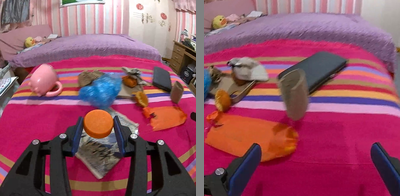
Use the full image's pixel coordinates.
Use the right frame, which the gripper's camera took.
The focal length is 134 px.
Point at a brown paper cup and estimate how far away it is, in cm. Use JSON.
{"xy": [295, 94], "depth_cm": 16.3}
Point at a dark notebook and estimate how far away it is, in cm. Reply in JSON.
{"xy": [315, 68], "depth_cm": 26.1}
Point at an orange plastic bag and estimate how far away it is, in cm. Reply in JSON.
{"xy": [250, 135], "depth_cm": 15.9}
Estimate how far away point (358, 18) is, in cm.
141.9
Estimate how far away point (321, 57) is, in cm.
29.3
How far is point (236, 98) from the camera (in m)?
0.212
